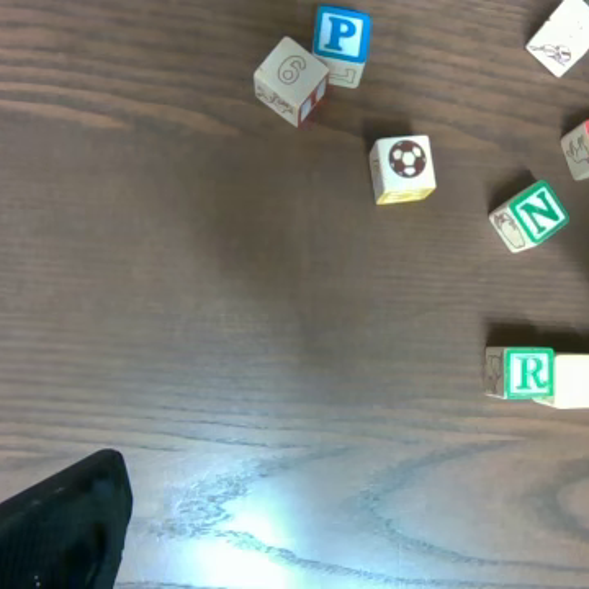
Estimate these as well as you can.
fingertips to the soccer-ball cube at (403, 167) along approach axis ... 224 millimeters
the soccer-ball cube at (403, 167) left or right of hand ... right
